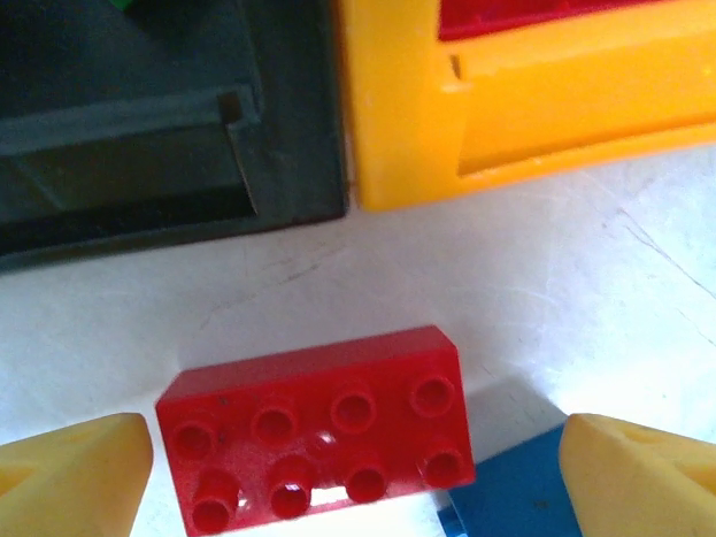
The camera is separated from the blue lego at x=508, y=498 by 4.1 inches.
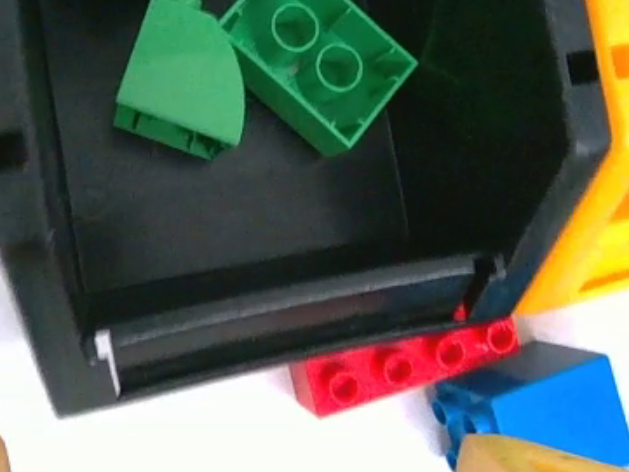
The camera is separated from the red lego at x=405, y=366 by 7.6 inches.
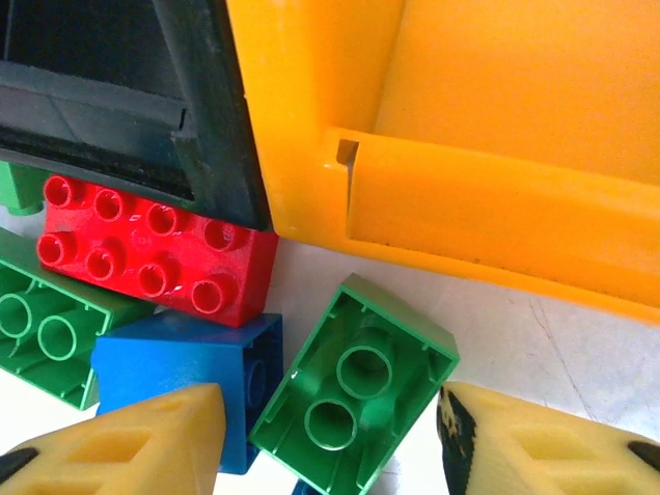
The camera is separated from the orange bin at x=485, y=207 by 2.5 inches.
